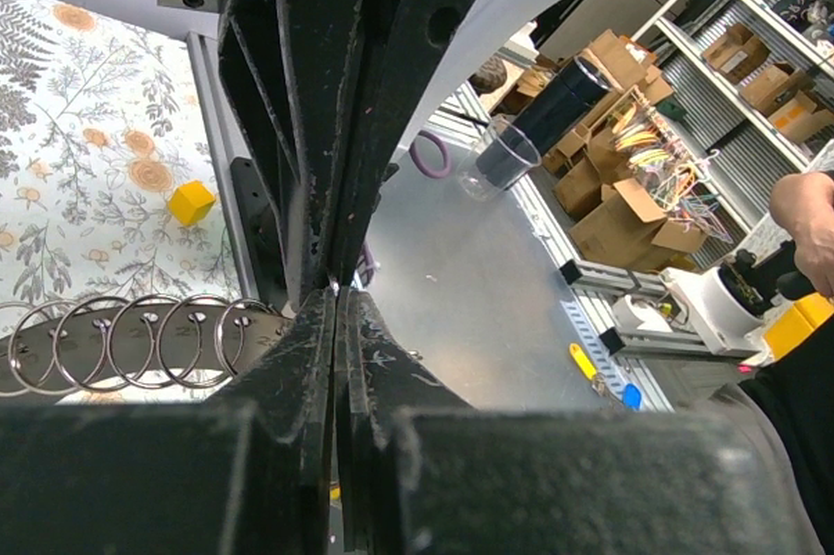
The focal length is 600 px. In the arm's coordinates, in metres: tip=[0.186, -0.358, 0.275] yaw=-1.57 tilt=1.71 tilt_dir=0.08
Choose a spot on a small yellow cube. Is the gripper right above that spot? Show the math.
Small yellow cube: at (191, 201)
Going straight down, the gripper lands: below the picture
Gap right in the picture ≈ -0.012 m
Gap up in the picture ≈ 0.288 m
Picture right, in the arm's axes = (cos(yaw), sin(yaw)) = (cos(-1.57), sin(-1.57)) = (0.001, -1.000)
Picture up, in the arm's axes = (-sin(yaw), cos(yaw)) = (1.000, 0.001)
Move = gap right * picture right + gap up * picture up = -0.012 * (0.001, -1.000) + 0.288 * (1.000, 0.001) = (0.288, 0.012) m
Target = tip + move = (0.186, -0.358) + (0.288, 0.012) = (0.474, -0.346) m
Distance to move = sqrt(0.288^2 + 0.012^2) = 0.288 m
Lined up (within 0.02 m)? 0.288 >= 0.02, so no
